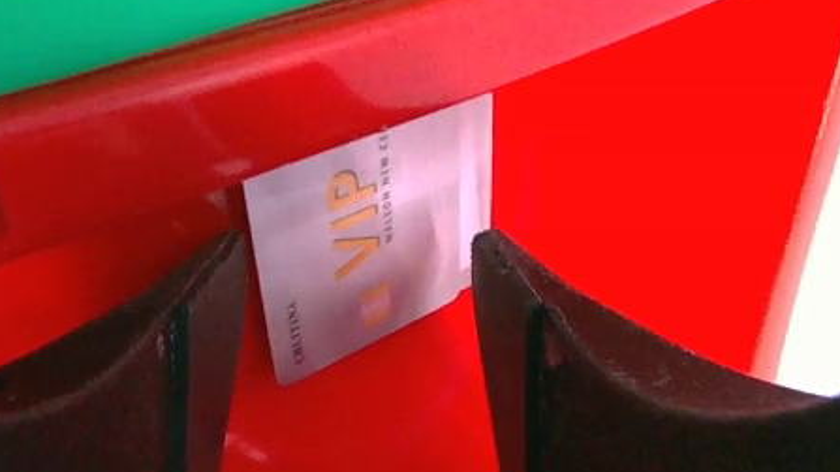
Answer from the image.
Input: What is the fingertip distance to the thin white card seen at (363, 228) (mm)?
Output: 11 mm
